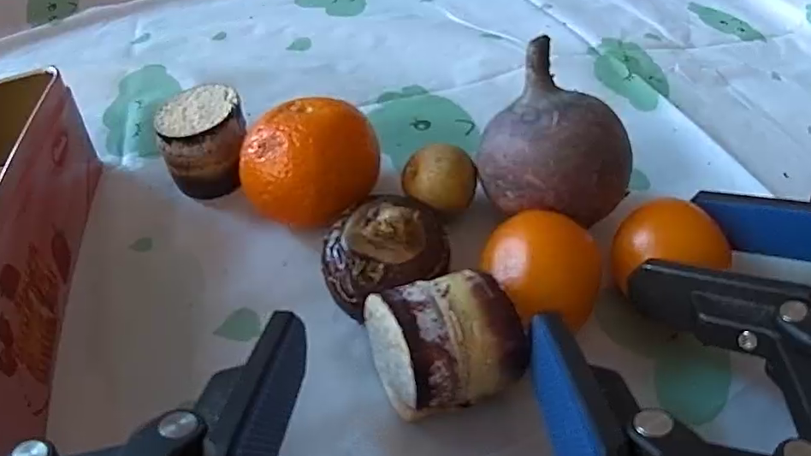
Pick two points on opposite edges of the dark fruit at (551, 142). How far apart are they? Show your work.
Real size ~ 4.6 cm
Edges: (489, 198), (600, 100)
Size in the image = sqrt((600 - 489)**2 + (198 - 100)**2) = 148 px
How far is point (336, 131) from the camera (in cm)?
16.0
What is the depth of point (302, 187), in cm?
15.5
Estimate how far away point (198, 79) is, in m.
0.236
